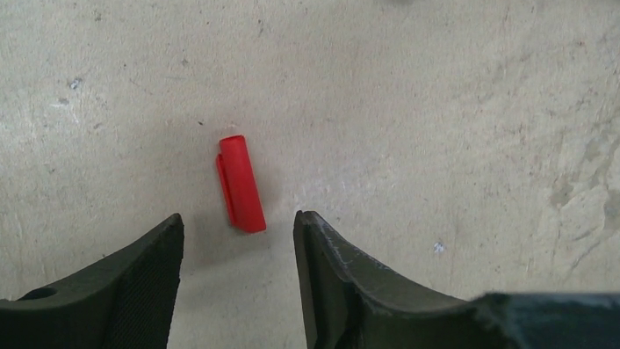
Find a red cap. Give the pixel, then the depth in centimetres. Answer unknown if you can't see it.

<240, 182>, 16 centimetres

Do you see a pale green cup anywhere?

No.

